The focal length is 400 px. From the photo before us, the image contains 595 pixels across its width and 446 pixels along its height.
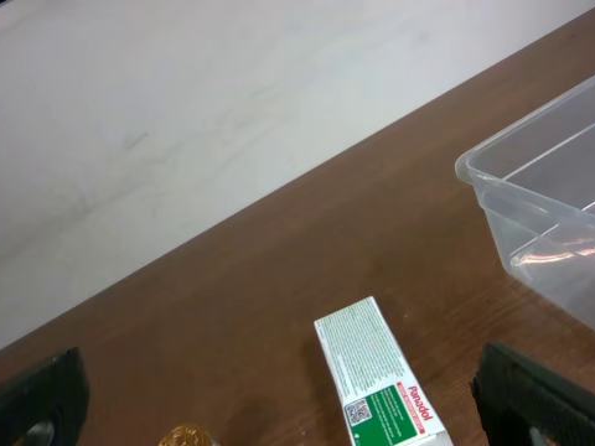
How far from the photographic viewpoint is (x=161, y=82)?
538 millimetres

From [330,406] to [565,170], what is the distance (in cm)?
24.8

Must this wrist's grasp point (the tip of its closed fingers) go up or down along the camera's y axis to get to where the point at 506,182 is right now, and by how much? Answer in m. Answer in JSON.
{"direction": "up", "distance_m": 0.058}

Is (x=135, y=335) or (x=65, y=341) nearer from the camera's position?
(x=135, y=335)

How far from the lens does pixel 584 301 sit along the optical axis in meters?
0.24

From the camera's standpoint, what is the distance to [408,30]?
0.60 metres

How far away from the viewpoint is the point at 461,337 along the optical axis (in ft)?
0.94

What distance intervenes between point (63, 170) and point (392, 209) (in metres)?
0.44

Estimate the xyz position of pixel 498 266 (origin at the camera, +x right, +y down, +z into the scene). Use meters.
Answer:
(0.159, 0.035, 0.321)

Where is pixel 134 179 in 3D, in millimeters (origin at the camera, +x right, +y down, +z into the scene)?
(-237, -64, 577)

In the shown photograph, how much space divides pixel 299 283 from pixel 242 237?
167 millimetres

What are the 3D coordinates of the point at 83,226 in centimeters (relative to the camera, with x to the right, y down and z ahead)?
(-31.6, 0.5, 58.3)

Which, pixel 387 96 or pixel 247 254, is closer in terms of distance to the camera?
pixel 247 254

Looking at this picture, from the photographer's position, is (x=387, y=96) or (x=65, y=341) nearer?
(x=65, y=341)

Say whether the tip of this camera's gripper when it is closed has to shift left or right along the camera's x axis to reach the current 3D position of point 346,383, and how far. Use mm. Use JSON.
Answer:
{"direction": "right", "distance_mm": 35}

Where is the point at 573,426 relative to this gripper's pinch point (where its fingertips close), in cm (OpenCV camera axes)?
(4.8, -0.1, -2.9)

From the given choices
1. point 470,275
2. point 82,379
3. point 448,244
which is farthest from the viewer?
point 448,244

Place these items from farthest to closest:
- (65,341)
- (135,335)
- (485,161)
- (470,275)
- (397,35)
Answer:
1. (397,35)
2. (65,341)
3. (135,335)
4. (470,275)
5. (485,161)

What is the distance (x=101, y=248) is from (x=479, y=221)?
521mm

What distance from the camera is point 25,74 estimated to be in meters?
0.49

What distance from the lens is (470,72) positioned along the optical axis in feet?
2.15

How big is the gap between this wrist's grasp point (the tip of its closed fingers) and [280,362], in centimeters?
26.0

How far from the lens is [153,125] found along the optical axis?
1.825 ft

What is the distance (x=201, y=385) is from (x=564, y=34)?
727 millimetres

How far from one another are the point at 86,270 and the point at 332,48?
0.50m

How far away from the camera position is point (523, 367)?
8.0 cm

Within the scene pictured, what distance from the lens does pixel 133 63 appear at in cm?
52.0
